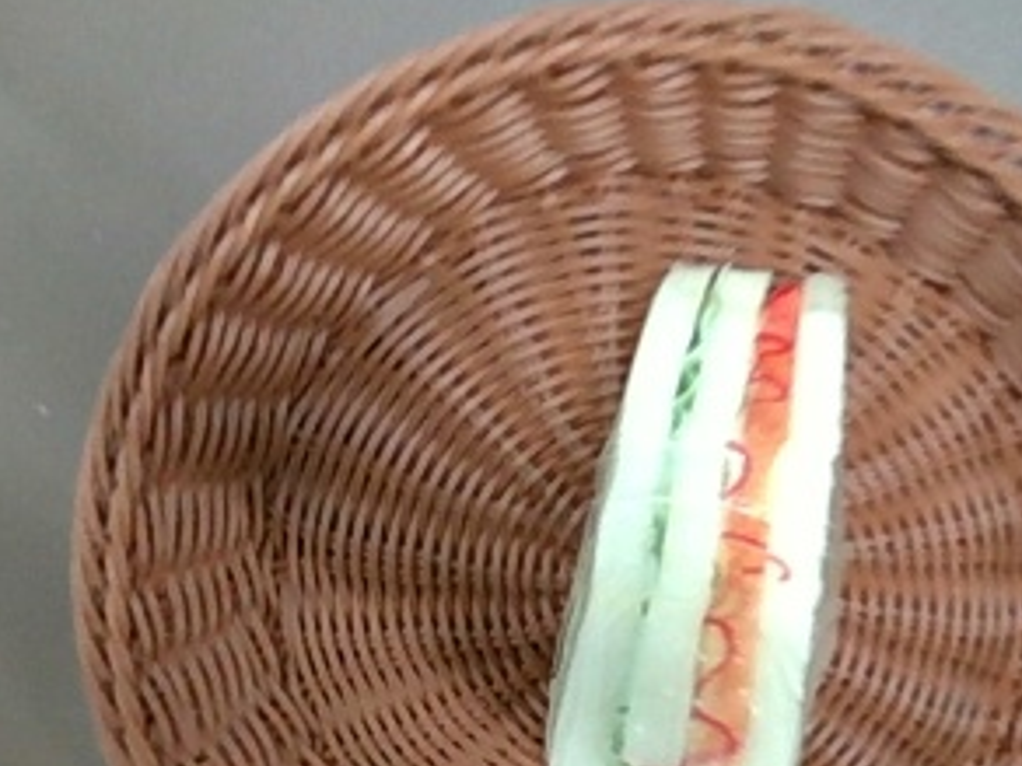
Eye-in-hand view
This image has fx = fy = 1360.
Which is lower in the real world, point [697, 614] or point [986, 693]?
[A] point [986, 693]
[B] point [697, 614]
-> A
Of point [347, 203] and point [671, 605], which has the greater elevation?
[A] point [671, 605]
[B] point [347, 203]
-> A
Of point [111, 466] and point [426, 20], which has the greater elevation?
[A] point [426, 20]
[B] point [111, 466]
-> B
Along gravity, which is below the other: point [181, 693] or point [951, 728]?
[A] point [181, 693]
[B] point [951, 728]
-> B
